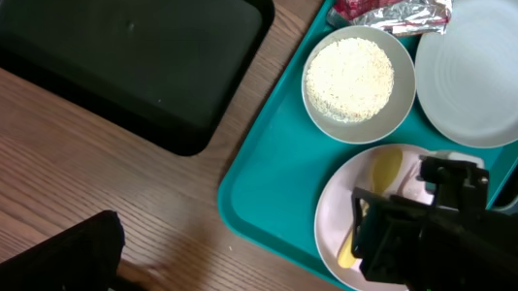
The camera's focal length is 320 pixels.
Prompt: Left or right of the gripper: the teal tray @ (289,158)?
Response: right

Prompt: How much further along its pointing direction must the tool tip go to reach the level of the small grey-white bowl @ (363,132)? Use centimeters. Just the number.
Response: 24.1

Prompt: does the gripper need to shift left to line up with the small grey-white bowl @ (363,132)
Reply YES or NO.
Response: NO

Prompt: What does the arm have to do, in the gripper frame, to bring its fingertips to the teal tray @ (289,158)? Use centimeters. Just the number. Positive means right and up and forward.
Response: 2.0, -13.4, 24.0

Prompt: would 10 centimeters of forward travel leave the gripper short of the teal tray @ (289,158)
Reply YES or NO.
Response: YES

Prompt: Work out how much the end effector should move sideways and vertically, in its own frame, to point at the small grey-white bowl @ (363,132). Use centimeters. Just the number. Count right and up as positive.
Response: 10.2, -9.9

